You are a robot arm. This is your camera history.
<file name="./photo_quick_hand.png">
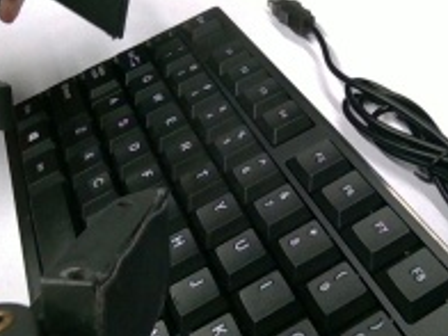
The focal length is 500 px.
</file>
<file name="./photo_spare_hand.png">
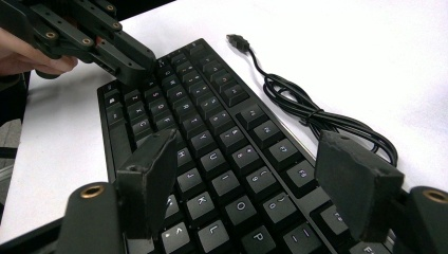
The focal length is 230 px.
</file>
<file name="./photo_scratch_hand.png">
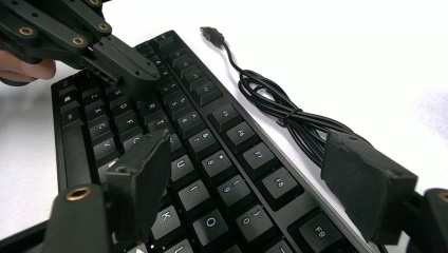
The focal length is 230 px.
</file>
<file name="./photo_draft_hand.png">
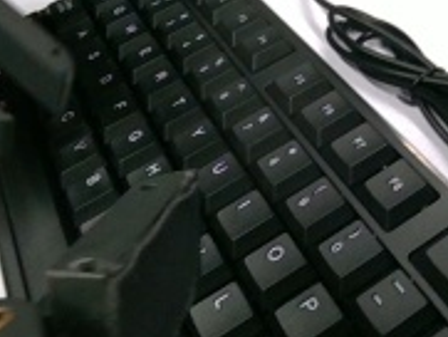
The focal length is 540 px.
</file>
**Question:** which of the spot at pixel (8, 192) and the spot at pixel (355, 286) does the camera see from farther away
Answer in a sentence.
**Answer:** Of the spot at pixel (8, 192) and the spot at pixel (355, 286), the one with the larger depth is the spot at pixel (8, 192).

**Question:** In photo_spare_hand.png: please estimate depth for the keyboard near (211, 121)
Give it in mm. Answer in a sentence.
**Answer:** The estimated depth of the keyboard near (211, 121) from the camera is 172 mm.

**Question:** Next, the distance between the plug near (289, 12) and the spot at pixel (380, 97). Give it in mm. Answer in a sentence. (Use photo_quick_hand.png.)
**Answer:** A string stretched from the plug near (289, 12) to the spot at pixel (380, 97) would measure 91 mm.

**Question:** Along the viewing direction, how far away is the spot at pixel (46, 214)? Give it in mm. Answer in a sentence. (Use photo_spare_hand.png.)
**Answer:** The camera sees the spot at pixel (46, 214) at a depth of 173 mm.

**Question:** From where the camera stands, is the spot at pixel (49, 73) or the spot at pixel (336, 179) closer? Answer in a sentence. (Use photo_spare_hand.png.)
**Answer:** Between the spot at pixel (49, 73) and the spot at pixel (336, 179), the one closer to the camera is the spot at pixel (336, 179).

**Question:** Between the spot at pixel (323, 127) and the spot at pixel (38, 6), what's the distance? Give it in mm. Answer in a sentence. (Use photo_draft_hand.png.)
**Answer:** In the real scene, the spot at pixel (323, 127) and the spot at pixel (38, 6) are separated by 205 mm, point to point.

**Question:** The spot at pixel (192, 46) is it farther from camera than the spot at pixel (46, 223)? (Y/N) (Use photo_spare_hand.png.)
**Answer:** Y

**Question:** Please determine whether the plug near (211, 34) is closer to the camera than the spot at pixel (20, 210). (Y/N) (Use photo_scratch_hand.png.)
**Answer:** N

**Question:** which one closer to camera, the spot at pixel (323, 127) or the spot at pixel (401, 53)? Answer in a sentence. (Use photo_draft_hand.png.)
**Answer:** The spot at pixel (323, 127) and the spot at pixel (401, 53) differ in depth, and the closer of them is the spot at pixel (323, 127).

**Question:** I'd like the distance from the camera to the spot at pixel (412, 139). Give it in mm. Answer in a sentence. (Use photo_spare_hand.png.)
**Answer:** By my estimate, the spot at pixel (412, 139) is 155 mm from the camera.

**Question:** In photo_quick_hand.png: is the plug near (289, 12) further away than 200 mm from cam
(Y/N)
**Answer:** Y

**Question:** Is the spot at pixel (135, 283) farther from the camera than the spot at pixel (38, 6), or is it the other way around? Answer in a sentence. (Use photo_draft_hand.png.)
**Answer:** Between the spot at pixel (38, 6) and the spot at pixel (135, 283), the one that lies farther from the camera is the spot at pixel (38, 6).

